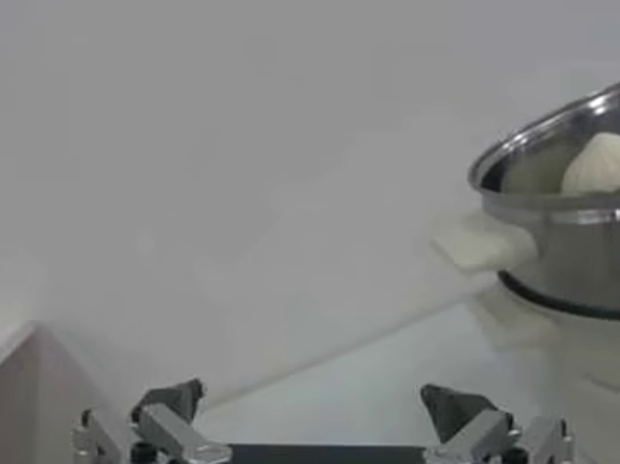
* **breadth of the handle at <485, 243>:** 4.3cm
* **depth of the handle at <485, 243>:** 36.2cm
